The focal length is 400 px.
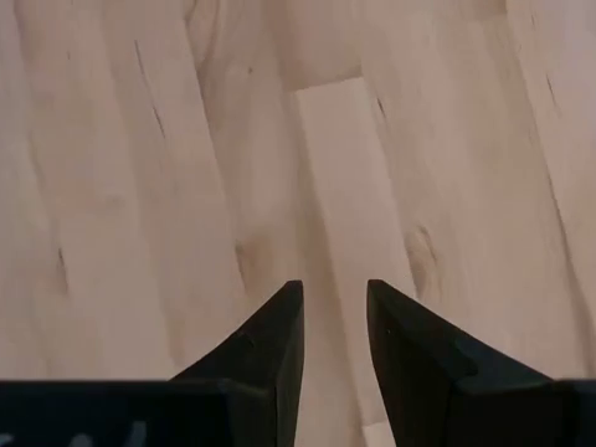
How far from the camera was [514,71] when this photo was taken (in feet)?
0.769

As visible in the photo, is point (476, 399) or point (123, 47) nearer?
point (476, 399)

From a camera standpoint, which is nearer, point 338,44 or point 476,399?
point 476,399

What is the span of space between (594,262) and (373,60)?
0.565ft

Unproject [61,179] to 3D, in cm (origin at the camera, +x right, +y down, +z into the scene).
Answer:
(-13.1, -2.4, 22.4)

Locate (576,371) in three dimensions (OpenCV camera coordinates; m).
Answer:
(0.157, 0.083, 0.222)

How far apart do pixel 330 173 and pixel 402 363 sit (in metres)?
0.160

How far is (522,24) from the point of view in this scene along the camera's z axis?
23.7cm

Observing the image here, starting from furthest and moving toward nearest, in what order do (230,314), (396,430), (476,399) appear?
(230,314)
(396,430)
(476,399)

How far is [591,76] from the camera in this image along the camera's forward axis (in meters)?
0.235

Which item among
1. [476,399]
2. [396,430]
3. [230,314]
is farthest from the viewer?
[230,314]

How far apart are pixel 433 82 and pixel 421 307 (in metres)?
0.184

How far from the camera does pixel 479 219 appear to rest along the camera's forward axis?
22.8 cm

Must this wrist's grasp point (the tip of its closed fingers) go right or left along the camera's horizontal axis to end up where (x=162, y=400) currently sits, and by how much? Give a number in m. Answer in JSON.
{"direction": "left", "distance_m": 0.024}

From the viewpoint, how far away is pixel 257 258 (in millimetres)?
224

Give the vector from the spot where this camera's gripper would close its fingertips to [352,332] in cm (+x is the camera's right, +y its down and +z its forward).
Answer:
(1.8, 4.0, 11.3)

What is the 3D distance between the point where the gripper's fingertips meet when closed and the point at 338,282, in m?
0.116

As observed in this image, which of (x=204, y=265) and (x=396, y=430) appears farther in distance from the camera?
(x=204, y=265)

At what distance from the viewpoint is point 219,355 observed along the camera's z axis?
0.064 metres

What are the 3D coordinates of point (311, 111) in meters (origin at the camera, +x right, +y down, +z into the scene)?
(0.007, -0.064, 0.230)

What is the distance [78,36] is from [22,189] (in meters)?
0.092

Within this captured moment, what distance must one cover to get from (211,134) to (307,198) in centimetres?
6.5

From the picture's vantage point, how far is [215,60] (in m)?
0.231

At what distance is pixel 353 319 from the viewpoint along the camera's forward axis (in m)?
0.222

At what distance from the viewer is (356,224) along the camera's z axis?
0.742ft

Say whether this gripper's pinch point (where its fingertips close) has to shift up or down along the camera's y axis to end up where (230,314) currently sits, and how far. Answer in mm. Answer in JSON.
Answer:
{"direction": "down", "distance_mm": 30}

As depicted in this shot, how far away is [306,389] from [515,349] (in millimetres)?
119
